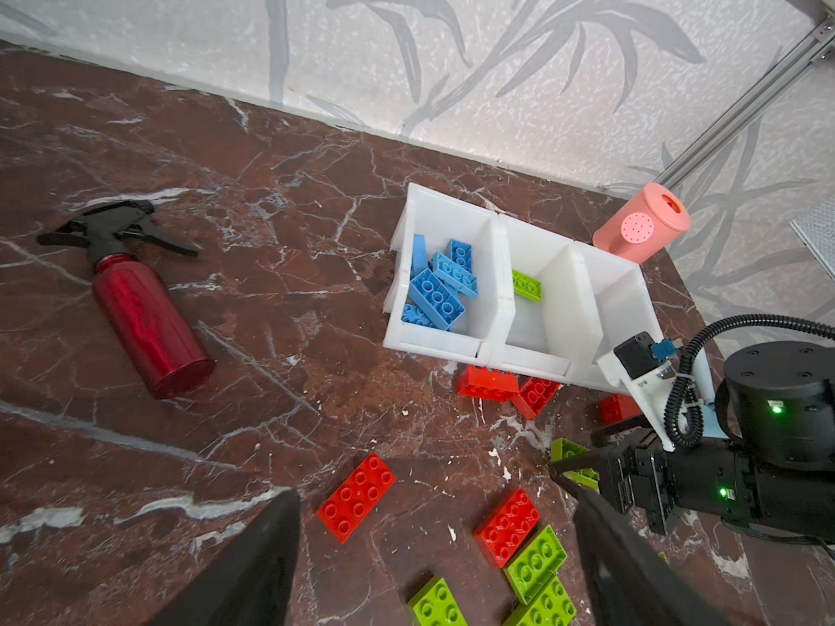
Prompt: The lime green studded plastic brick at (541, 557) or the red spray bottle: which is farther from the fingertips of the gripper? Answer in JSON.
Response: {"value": "lime green studded plastic brick"}

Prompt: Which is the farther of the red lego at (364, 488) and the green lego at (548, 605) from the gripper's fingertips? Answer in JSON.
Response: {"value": "green lego"}

